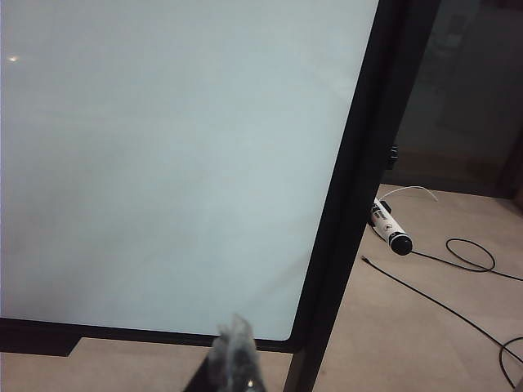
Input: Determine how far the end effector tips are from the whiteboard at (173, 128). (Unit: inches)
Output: 8.5 inches
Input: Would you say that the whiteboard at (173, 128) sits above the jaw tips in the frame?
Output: yes
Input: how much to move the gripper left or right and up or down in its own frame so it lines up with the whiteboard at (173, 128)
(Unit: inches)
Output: 2.6 inches to the left; 0.9 inches down
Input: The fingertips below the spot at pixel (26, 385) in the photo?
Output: no
